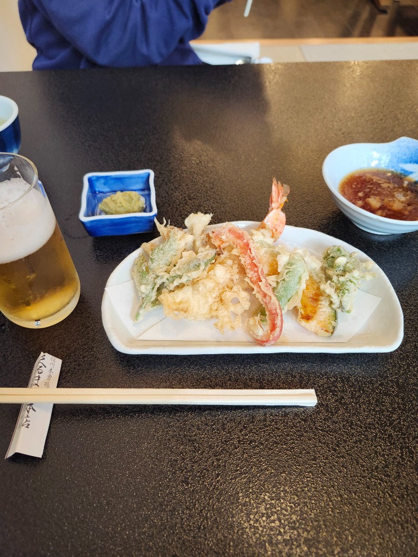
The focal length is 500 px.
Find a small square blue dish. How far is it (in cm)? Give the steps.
Location: (109, 187)
Edge pixels: (80, 211), (155, 193)
Size in the image = √((155 - 80)² + (211 - 193)²) = 77 px
True size ≈ 7.6 cm
Depth = focal length × true size / size in the image = 500 × 7.6 / 77 = 49.4 cm
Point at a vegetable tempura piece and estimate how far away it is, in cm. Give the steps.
Location: (255, 282)
Edge pixels: (230, 224), (276, 340)
Size in the image = √((276 - 230)² + (340 - 224)²) = 125 px
True size ≈ 10.2 cm
Depth = focal length × true size / size in the image = 500 × 10.2 / 125 = 40.8 cm
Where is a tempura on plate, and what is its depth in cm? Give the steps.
Location: (245, 274)
Edge pixels: (134, 266), (371, 277)
Size in the image = √((371 - 134)² + (277 - 266)²) = 237 px
True size ≈ 19.8 cm
Depth = focal length × true size / size in the image = 500 × 19.8 / 237 = 41.8 cm
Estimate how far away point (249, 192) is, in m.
0.554
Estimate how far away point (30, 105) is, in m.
0.667
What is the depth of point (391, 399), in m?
0.386
